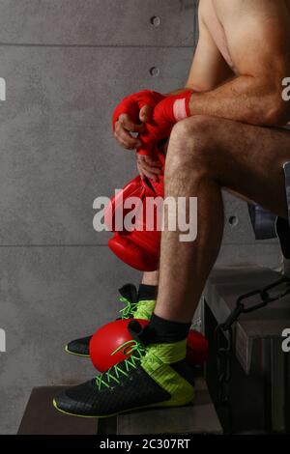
For the black sneaker seen at (133,383), the width is 13 cm.
Judging from the image, the black sneaker seen at (133,383) is about 27 cm long.
Judging by eye, the red boxing glove seen at (140,235) is 197 cm from the camera.
